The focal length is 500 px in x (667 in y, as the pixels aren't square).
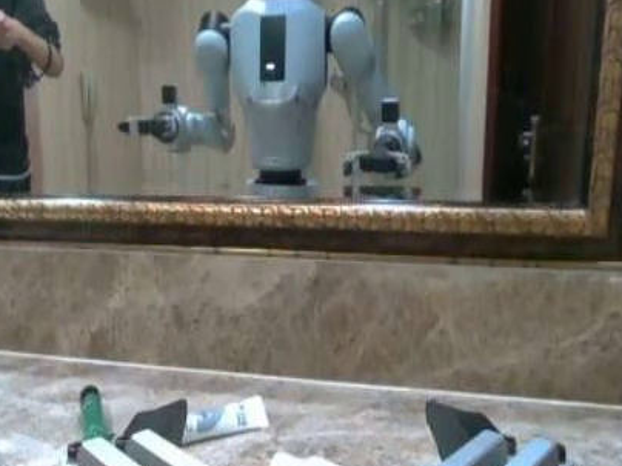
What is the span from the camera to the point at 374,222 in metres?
0.605

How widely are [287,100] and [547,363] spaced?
0.993 meters

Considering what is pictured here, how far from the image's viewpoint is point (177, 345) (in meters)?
0.678

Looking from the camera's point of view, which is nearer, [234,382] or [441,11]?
[234,382]

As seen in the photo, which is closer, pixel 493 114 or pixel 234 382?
pixel 234 382

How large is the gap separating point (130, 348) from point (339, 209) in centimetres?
33.4

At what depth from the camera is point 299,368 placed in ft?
2.156

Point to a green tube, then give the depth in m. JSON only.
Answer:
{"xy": [93, 409], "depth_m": 0.543}

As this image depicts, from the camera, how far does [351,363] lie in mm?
646

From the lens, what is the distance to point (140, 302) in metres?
0.679

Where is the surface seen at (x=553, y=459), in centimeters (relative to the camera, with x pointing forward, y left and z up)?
(14.7, -7.0, -4.9)

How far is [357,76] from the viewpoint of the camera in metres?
1.462

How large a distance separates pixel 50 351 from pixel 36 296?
6.4cm

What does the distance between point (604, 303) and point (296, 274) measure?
0.361 meters

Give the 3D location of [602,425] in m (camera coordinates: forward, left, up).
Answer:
(0.575, -0.328, -0.163)

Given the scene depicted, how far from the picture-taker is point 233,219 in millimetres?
632

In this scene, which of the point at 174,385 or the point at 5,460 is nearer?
the point at 5,460

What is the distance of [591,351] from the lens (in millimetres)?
603
